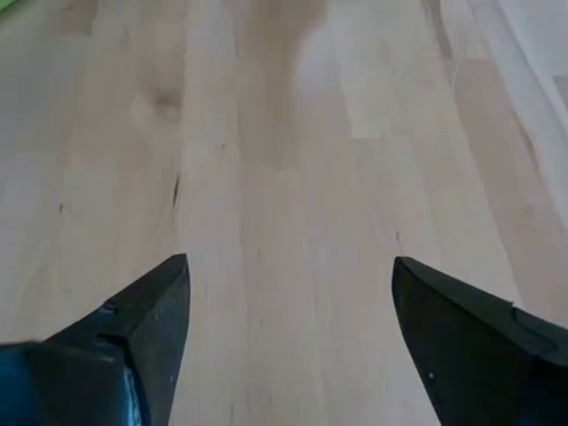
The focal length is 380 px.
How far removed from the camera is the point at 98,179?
0.980ft

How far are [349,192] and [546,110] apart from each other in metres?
0.189

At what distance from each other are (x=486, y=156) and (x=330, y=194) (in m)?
0.132

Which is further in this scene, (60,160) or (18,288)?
(60,160)

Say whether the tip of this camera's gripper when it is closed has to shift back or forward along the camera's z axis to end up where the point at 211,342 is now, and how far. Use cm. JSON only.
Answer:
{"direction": "forward", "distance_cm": 14.3}

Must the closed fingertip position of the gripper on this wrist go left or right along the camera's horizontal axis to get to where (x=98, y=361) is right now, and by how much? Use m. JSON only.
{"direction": "left", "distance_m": 0.030}

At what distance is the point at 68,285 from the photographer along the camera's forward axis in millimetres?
263

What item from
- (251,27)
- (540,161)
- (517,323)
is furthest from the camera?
(251,27)

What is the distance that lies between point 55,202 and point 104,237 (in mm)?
53

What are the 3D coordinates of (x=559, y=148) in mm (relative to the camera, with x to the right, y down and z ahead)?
(222, -52, 320)

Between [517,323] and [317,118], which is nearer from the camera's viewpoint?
[517,323]

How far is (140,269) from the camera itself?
0.884 ft

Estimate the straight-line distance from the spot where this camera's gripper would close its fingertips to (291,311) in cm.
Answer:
16.1

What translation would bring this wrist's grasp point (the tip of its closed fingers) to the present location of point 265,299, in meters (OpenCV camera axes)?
(-0.017, 0.041, 0.155)

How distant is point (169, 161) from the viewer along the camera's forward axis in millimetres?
307

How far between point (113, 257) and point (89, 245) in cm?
2.1

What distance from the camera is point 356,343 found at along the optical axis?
25.7 cm

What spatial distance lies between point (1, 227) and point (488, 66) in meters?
0.431

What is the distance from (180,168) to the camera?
30.4cm

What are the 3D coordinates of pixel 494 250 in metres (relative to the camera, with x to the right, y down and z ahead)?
(0.151, 0.027, 0.284)

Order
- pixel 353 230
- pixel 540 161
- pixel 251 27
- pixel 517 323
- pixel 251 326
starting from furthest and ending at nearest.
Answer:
1. pixel 251 27
2. pixel 540 161
3. pixel 353 230
4. pixel 251 326
5. pixel 517 323

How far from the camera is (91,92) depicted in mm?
335

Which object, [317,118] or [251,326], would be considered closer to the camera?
[251,326]

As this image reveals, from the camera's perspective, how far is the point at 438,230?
0.289 meters

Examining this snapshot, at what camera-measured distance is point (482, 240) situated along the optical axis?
28.6 centimetres

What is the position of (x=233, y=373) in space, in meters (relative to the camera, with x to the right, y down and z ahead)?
(-0.033, 0.104, 0.246)

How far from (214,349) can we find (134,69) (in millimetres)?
260
